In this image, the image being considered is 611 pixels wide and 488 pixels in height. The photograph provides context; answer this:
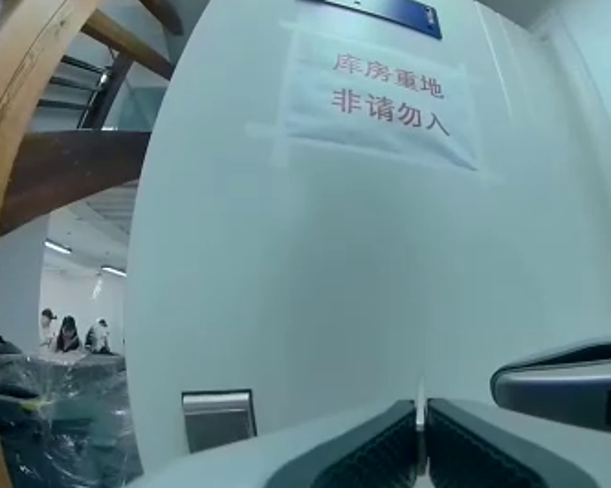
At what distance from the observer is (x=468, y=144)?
0.415 m

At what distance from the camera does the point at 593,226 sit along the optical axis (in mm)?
413

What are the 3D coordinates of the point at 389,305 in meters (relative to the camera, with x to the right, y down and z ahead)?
(0.098, 0.074, 0.314)

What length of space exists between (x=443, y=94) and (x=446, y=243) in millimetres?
299

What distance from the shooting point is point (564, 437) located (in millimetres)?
41

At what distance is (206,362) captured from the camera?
0.893 feet

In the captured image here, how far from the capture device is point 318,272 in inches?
12.41

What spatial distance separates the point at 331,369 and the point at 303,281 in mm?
101

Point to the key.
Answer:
(419,421)

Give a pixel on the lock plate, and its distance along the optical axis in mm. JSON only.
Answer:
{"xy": [219, 421], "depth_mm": 255}

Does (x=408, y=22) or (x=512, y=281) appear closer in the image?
(x=512, y=281)

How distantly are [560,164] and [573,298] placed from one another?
33.8 centimetres

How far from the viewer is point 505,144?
0.436m

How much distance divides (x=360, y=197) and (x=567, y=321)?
453 millimetres

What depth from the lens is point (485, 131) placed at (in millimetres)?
434

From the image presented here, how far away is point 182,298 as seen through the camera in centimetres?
28.8

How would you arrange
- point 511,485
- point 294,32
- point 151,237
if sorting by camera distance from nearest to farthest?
point 511,485
point 151,237
point 294,32

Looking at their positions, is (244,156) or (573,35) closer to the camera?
(244,156)

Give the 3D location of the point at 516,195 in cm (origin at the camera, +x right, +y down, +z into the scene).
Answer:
(37.2, -10.0, 40.1)
